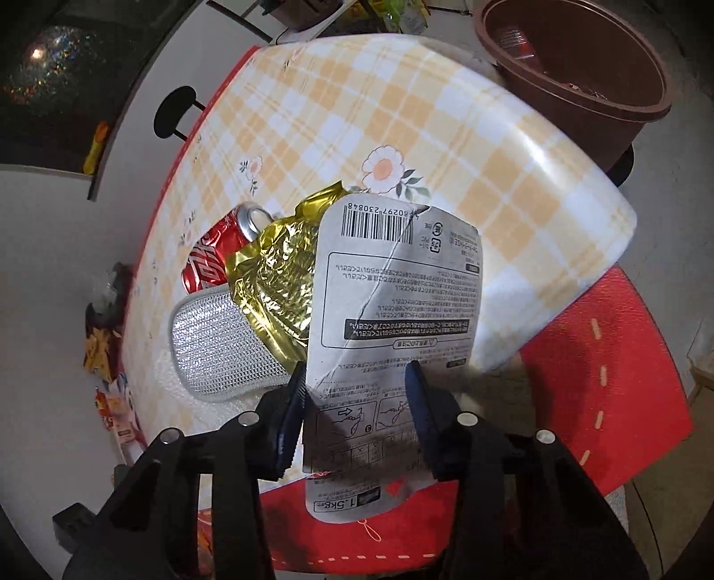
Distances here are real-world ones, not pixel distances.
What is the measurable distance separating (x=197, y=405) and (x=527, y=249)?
0.299m

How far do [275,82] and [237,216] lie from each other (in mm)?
235

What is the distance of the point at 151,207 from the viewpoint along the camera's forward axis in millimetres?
1084

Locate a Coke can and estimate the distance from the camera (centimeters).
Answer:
(214, 263), 22.8 centimeters

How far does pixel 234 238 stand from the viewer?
9.01 inches

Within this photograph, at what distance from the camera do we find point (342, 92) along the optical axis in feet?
0.670

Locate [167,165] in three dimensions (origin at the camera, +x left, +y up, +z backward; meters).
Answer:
(0.932, 0.653, -1.013)

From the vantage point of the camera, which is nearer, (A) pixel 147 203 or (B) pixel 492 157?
(B) pixel 492 157

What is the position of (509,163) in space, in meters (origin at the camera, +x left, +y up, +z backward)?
(-0.089, 0.077, -0.127)

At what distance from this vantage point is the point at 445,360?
0.438 ft

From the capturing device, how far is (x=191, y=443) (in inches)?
2.66

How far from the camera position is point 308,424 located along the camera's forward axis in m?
0.103

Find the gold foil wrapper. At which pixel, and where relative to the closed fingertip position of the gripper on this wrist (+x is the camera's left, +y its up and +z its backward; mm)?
[277,267], offset (54, 57, -52)

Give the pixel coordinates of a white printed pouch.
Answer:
(401, 285)

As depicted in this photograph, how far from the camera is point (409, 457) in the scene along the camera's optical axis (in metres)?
0.128

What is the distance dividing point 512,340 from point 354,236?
120 millimetres

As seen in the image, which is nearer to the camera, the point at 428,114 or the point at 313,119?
the point at 428,114

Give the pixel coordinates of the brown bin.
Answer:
[575, 84]

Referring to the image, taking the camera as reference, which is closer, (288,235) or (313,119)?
(288,235)

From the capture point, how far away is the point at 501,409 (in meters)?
0.151

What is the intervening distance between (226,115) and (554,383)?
540mm
